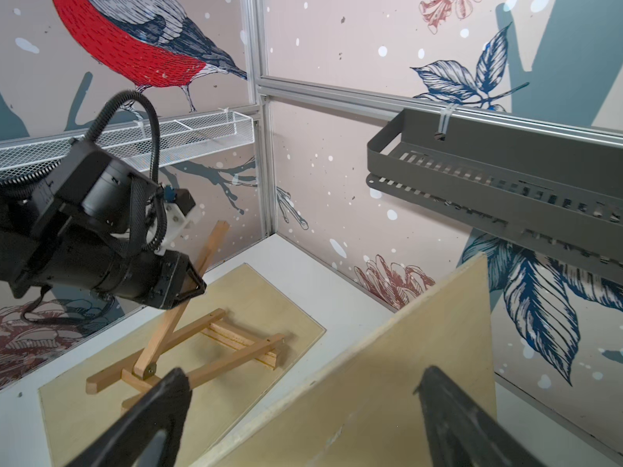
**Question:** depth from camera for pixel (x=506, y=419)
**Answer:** 46.1cm

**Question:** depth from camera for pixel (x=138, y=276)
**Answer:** 28.7cm

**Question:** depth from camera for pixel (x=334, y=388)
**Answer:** 18.3cm

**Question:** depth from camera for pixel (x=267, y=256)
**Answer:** 76.8cm

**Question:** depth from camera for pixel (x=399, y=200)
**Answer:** 56.0cm

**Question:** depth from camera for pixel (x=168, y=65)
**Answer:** 51.9cm

